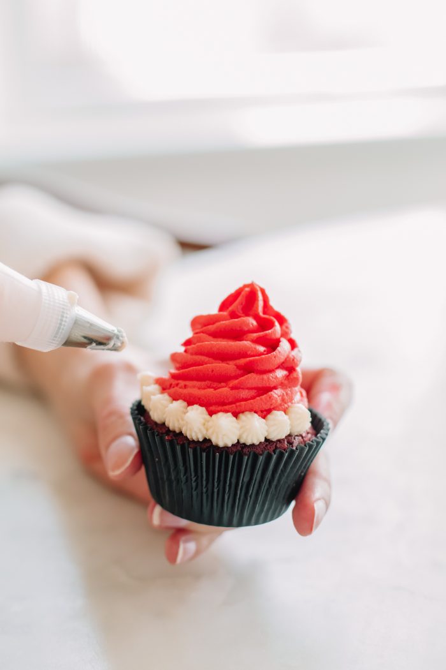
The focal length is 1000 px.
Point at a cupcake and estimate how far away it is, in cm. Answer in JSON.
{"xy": [229, 417], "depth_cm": 36.6}
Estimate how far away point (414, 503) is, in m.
0.453
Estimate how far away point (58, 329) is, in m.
0.332
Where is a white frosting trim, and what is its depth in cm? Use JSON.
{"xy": [223, 420], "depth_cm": 36.3}
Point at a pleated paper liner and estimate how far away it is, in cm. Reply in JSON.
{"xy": [223, 477], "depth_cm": 37.3}
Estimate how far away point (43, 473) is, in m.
0.473
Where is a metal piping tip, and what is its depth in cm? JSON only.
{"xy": [94, 333], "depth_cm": 34.0}
